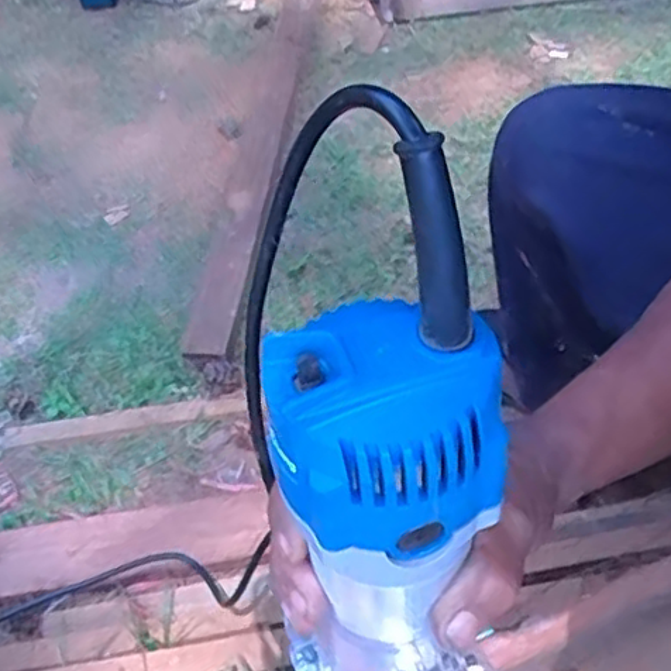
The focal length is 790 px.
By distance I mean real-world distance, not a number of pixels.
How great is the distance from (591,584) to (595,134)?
0.285 m

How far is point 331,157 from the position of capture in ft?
4.451

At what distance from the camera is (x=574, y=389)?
0.391m

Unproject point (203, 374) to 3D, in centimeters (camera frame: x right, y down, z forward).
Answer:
(-16.8, 5.0, 100.8)

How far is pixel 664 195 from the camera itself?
50.6 cm

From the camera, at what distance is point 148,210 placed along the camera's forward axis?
1.282m

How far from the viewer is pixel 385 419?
235mm

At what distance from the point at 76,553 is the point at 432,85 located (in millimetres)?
1060

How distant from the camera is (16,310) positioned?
1.167 m

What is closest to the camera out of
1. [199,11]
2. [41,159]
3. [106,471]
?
[106,471]

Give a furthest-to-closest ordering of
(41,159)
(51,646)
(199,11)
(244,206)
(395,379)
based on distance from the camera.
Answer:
(199,11), (41,159), (244,206), (51,646), (395,379)

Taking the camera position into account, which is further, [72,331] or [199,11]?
[199,11]

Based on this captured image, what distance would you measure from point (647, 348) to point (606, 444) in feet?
0.188

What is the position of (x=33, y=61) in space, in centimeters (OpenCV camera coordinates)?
(-63.1, -57.2, 164.7)

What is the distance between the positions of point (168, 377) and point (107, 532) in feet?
0.754

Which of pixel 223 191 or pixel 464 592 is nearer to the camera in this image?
pixel 464 592

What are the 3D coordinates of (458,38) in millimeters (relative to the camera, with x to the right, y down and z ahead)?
(237, -570, 1535)

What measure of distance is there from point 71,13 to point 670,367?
1734mm

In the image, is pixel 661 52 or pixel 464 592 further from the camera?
pixel 661 52

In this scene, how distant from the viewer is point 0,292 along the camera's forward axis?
1194 mm

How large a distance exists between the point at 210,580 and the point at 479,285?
544 mm

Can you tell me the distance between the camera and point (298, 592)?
0.309 metres

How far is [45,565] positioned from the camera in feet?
2.779
